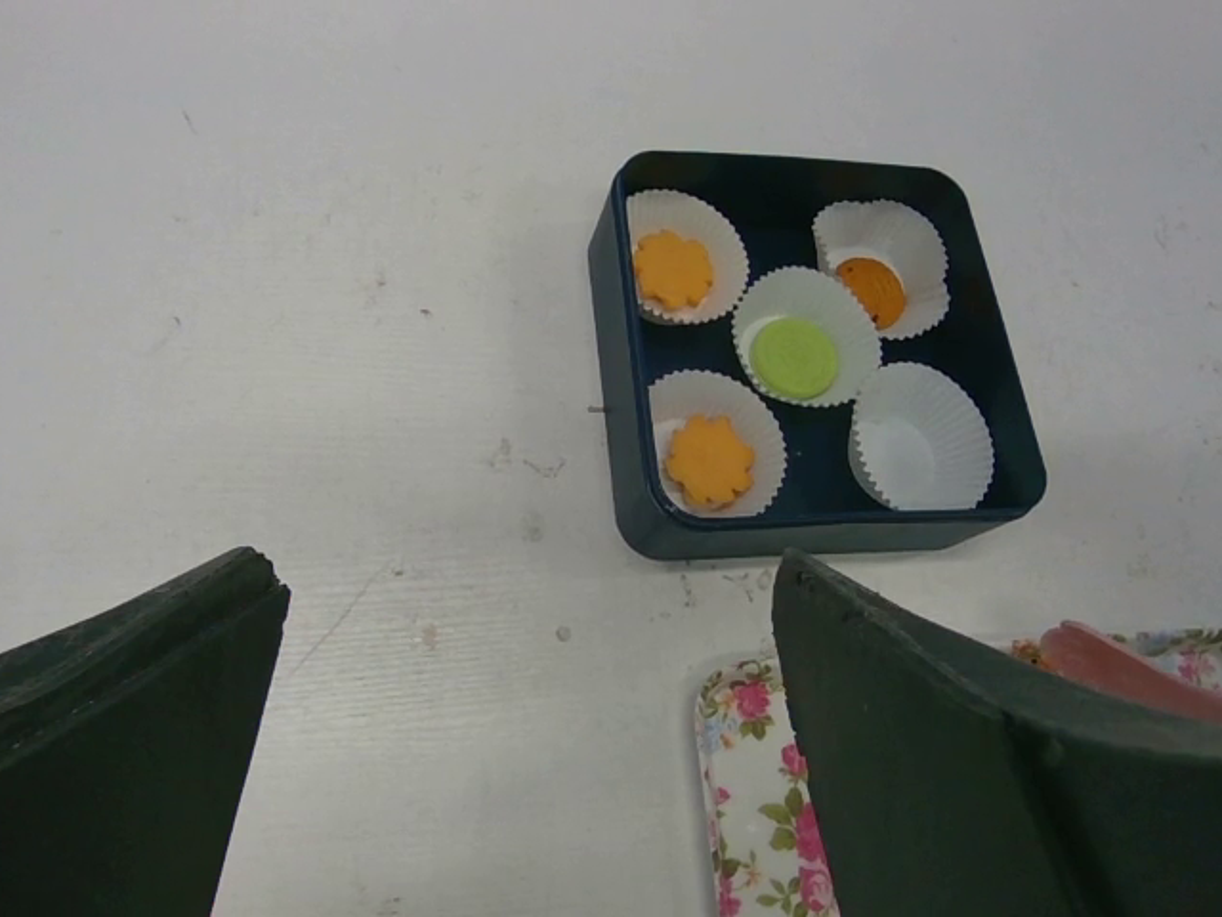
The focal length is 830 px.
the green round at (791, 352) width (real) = 1.8 inches
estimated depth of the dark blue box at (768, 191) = 16.7 inches
